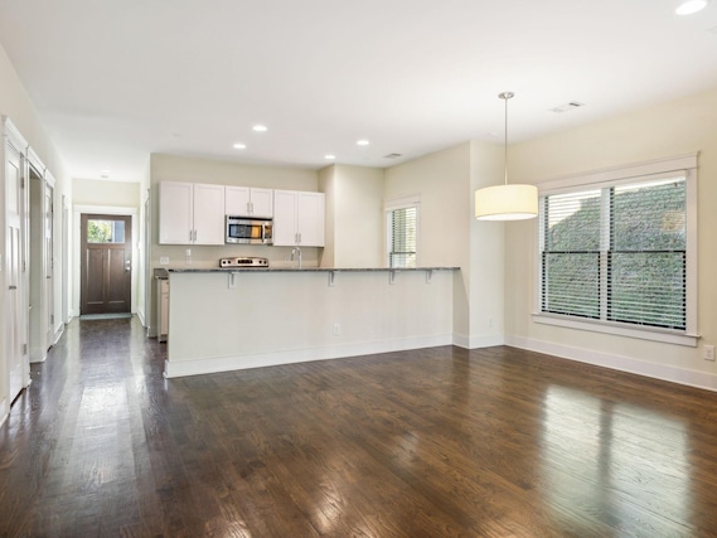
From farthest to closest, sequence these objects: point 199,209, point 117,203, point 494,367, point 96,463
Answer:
point 117,203 → point 199,209 → point 494,367 → point 96,463

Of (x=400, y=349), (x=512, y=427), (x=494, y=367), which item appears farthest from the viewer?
(x=400, y=349)

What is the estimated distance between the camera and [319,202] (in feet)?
25.2

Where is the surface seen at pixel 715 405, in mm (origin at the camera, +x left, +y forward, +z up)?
(-2814, 3590, -1073)

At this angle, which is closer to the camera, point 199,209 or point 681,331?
point 681,331

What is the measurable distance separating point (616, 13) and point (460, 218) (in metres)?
3.26

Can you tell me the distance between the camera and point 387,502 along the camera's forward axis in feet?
7.05

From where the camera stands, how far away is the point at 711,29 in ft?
9.86

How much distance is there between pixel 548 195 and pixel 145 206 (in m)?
6.20

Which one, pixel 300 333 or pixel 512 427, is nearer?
pixel 512 427

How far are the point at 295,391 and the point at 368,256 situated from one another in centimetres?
399

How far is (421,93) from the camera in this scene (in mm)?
4254

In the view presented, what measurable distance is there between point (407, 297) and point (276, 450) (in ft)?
11.0

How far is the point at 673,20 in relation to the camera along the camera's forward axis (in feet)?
9.51

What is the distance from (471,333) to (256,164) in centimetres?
427

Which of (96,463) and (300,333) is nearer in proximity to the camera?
(96,463)

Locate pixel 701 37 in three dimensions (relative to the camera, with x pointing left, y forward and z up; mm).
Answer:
(-2342, 3108, 1584)

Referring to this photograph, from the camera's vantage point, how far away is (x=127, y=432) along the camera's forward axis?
301 cm

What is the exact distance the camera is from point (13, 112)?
3696 mm

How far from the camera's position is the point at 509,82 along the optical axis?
3.95 metres

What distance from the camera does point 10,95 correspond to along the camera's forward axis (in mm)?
3605

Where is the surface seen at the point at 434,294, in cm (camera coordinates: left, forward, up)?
(-99, 599, -33)

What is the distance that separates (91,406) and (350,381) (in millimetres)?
2125
